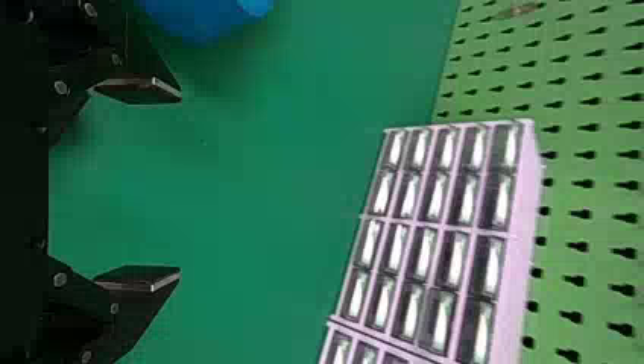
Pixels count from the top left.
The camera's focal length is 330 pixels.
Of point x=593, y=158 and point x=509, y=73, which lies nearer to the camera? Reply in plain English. point x=593, y=158
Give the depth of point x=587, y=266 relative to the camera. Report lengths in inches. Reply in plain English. It's 17.8 inches away.
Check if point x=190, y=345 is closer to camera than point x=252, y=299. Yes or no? yes
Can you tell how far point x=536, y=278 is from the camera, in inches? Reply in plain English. Point x=536, y=278 sits about 19.0 inches away.
